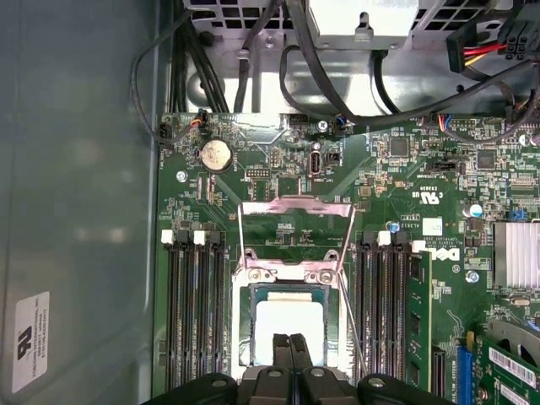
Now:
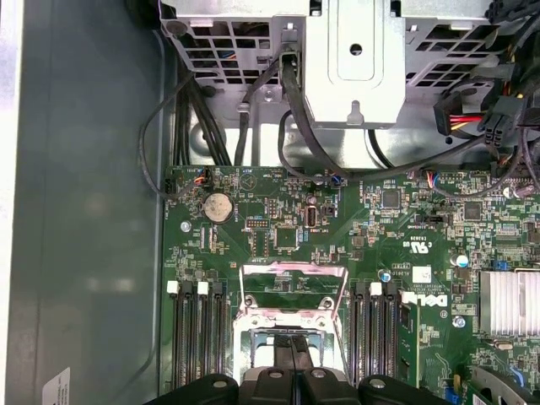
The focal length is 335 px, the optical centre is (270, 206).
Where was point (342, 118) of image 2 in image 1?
[349, 31]
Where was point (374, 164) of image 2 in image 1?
[381, 113]
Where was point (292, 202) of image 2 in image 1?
[294, 151]
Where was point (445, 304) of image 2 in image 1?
[457, 258]
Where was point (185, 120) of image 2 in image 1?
[181, 69]
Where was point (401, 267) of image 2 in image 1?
[410, 219]
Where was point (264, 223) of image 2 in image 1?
[265, 172]
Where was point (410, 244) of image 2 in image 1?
[420, 194]
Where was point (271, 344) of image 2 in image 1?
[272, 299]
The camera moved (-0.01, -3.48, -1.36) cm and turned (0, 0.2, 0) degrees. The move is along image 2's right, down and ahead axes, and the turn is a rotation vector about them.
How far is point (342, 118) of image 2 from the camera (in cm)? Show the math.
In image 1: (349, 31)
Lens distortion: small
Without the rotation = (349, 31) rotated by (0, -0.2, 0) degrees = (348, 31)
Parallax in y = 31 - 118 = -87 px
Pixels from centre = 31 - 206 = -175 px
Depth = (focal length · move down - pixels from centre · move ahead) / parallax = (335 · (-3.48) - (-175) · (-1.36)) / (-87) = (-1165.8 - 238) / (-87) = -1403.8 / (-87) = 16.1 cm
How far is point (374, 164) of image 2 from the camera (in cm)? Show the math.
In image 1: (381, 113)
Lens distortion: small
Without the rotation = (381, 113) rotated by (0, -0.2, 0) degrees = (380, 113)
Parallax in y = 113 - 164 = -51 px
Pixels from centre = 113 - 206 = -93 px
Depth = (focal length · move down - pixels from centre · move ahead) / parallax = (335 · (-3.48) - (-93) · (-1.36)) / (-51) = (-1165.8 - 126.48) / (-51) = -1292.28 / (-51) = 25.3 cm
